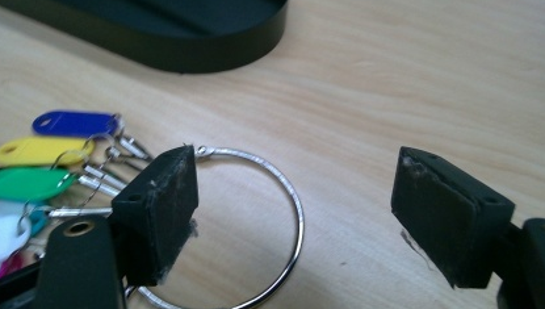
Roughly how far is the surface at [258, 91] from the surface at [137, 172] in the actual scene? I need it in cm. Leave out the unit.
9.5

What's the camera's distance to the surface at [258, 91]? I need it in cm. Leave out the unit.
20.1

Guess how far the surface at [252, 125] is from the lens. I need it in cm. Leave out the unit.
18.4

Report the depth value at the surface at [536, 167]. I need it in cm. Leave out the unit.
18.8

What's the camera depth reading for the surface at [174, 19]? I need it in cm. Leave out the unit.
23.6

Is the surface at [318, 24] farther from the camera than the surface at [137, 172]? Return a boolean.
True

